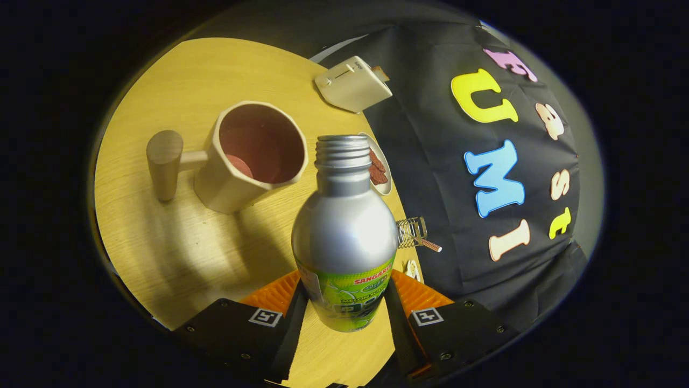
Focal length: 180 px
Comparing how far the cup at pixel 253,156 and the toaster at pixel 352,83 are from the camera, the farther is the toaster.
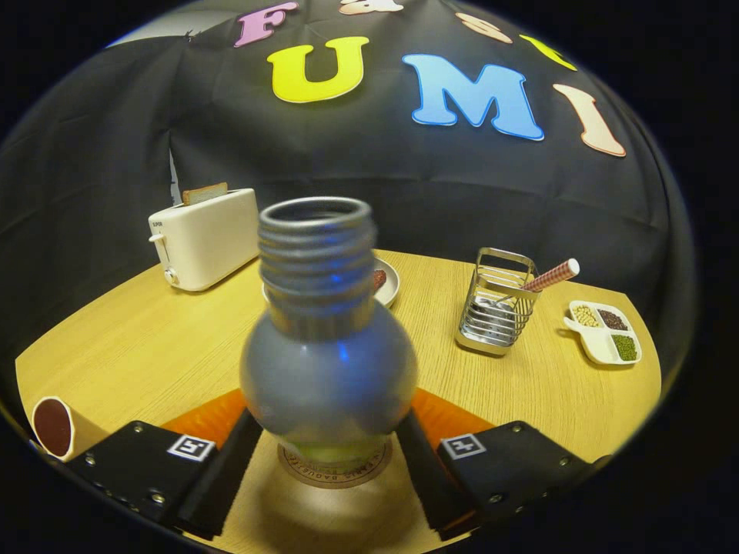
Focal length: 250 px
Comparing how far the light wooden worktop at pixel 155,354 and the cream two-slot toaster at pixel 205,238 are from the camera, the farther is the cream two-slot toaster.
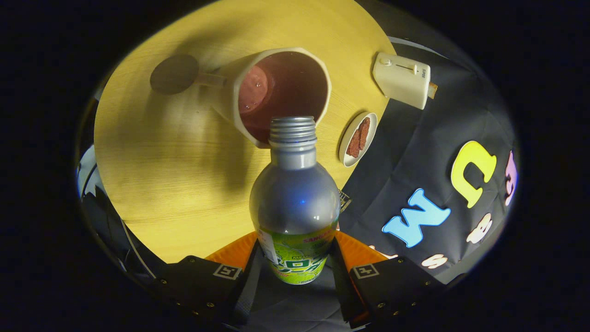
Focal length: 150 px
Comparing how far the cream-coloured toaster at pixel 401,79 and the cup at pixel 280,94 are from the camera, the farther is the cream-coloured toaster.
